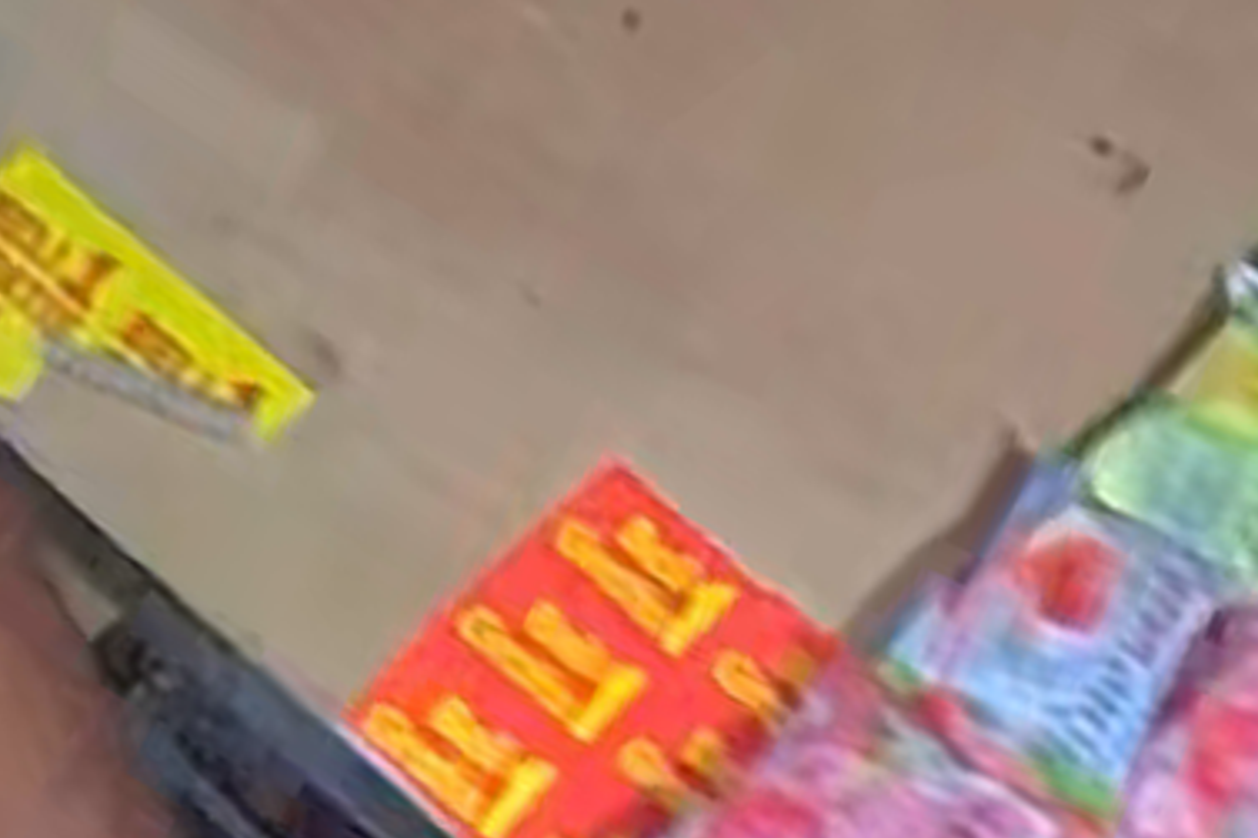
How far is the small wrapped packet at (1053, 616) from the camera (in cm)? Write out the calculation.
Opposite edges: (1150, 527), (980, 763)
Real size ≈ 7.7 cm
Size in the image = √((1150 - 980)² + (763 - 527)²) = 291 px
Focal length ≈ 2420 px
Distance from the camera = focal length · real size / size in the image = 2420 · 7.7 / 291 = 64.0 cm
